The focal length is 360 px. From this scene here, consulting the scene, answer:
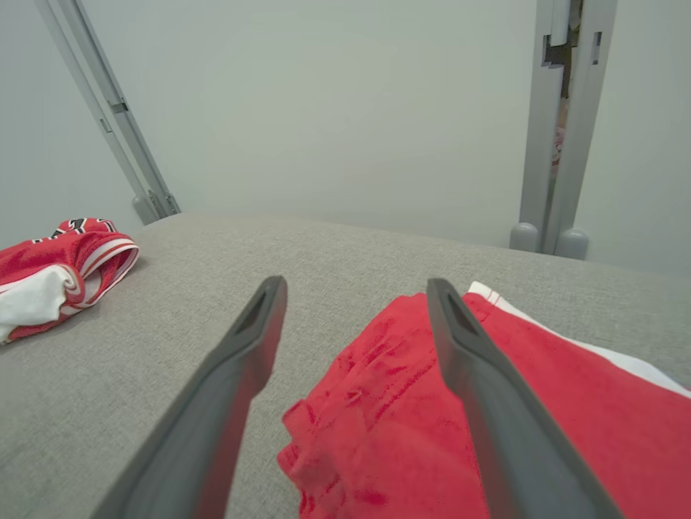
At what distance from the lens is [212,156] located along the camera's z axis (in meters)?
0.874

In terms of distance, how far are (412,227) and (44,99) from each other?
0.911m

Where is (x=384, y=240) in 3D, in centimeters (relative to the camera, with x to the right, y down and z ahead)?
(4.0, -1.9, 36.7)

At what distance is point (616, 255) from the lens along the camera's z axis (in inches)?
20.36

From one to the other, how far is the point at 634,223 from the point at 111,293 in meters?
0.652

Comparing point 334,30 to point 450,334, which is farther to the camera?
point 334,30

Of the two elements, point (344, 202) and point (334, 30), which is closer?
point (334, 30)

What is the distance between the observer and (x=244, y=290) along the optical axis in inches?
12.44

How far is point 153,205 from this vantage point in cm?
106.5

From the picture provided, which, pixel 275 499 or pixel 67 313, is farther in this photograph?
pixel 67 313

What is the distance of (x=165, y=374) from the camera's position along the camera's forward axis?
0.820ft

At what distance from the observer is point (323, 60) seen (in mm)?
590

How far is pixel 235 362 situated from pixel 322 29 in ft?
2.044

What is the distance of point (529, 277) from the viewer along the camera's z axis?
27.9 centimetres

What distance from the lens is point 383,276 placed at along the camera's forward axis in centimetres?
30.1

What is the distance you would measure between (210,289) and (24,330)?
0.178 metres

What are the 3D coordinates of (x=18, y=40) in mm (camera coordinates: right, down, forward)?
(-733, -492, 754)

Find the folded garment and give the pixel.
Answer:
(566, 403)
